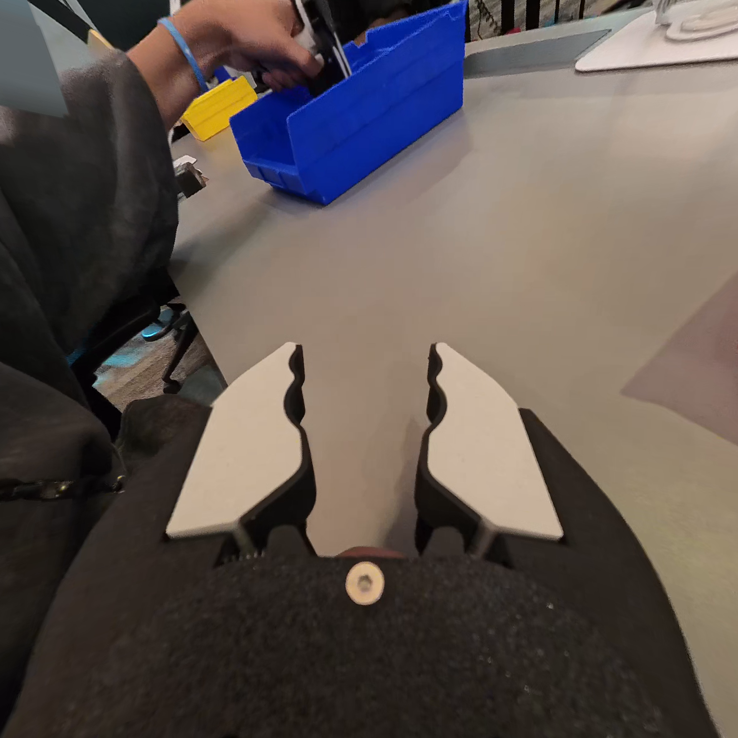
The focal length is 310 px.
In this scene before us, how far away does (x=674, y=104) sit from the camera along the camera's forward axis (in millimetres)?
286

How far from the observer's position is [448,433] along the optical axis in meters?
0.082

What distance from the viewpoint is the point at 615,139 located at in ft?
0.938

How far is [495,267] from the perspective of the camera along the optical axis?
24.1 cm

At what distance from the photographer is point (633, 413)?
5.98 inches

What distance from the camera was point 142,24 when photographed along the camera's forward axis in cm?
248.6

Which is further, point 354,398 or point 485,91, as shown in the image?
point 485,91

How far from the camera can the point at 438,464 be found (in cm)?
7.4

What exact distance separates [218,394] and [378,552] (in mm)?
282

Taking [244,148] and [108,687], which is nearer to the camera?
[108,687]

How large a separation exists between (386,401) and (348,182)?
13.42 inches

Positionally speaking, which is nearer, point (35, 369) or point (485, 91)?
point (35, 369)

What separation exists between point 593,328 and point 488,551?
17.4 cm

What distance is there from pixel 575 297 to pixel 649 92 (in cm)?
29.8

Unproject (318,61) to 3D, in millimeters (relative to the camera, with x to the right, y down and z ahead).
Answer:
(-65, -397, 399)

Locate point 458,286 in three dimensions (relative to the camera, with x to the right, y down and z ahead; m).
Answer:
(0.070, -0.065, 0.244)

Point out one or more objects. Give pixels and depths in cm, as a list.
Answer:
- grey worktop [519,239]: 25.1 cm

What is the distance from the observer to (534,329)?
198 millimetres
